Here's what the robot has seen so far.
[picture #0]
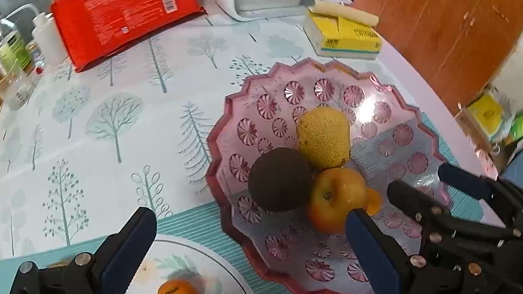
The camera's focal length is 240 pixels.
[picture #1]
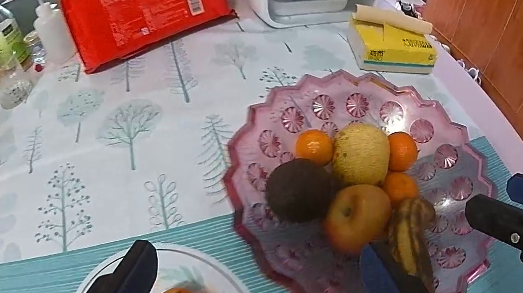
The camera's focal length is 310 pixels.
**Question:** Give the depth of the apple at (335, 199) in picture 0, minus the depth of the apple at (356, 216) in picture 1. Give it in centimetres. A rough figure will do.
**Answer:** -5 centimeters

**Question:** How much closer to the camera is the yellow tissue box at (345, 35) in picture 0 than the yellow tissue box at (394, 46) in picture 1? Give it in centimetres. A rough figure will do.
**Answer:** 6 centimeters

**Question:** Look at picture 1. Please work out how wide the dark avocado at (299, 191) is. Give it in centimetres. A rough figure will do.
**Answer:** 6 centimeters

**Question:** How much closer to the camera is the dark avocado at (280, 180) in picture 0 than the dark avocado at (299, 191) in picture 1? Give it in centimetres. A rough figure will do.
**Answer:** 6 centimeters

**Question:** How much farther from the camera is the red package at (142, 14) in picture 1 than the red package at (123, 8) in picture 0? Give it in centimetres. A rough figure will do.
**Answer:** 11 centimeters

